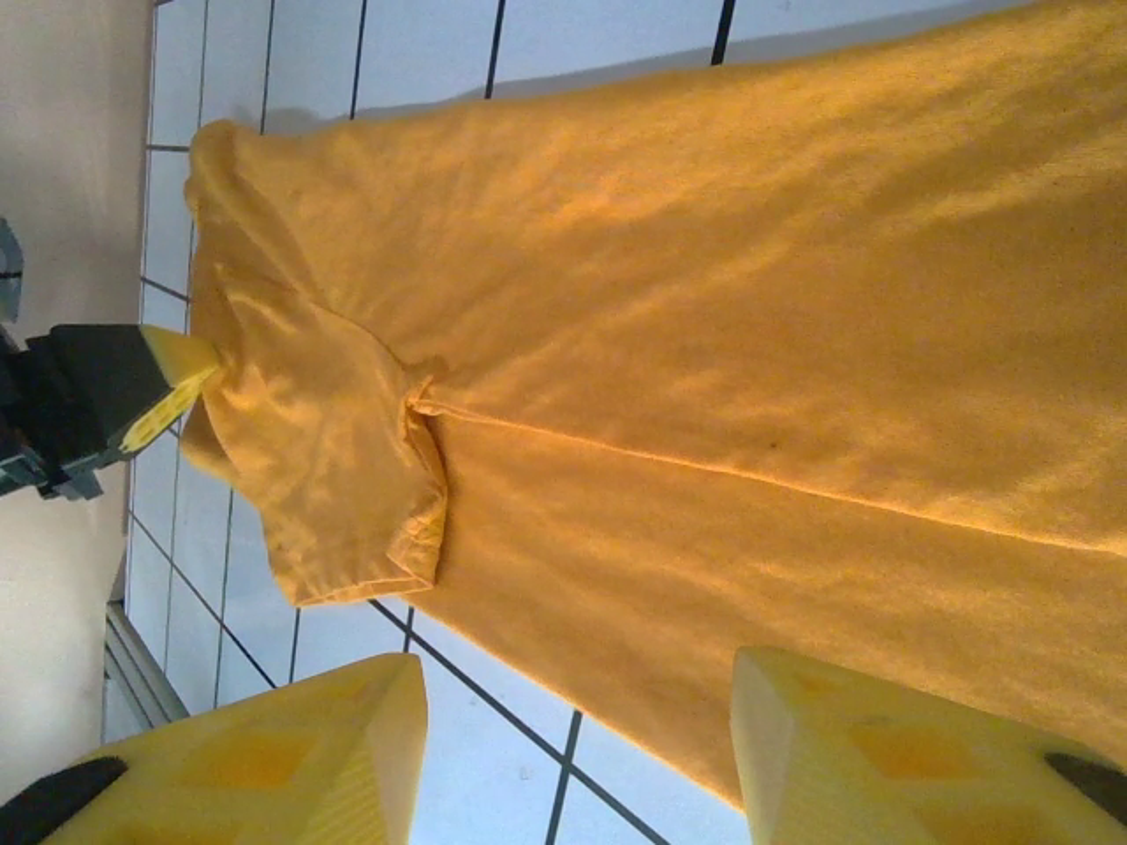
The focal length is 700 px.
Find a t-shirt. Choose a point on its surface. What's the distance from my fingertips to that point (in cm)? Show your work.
Where the fingertips would meet: at (578, 686), depth ~ 9.3 cm
T-shirt: at (758, 352), depth ~ 18.2 cm
Forward = object depth - fingertip depth = 18.2 - 9.3 = 8.9 cm
Right of the fingertips ~ 4.9 cm
Down from the fingertips ~ -5.5 cm
Straight-line distance = sqrt(forward**2 + right**2 + down**2) = sqrt(8.9**2 + 4.9**2 + (-5.5)**2) = 11.6 cm
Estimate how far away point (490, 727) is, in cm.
27.1
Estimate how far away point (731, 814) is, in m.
0.20
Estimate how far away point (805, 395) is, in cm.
17.3
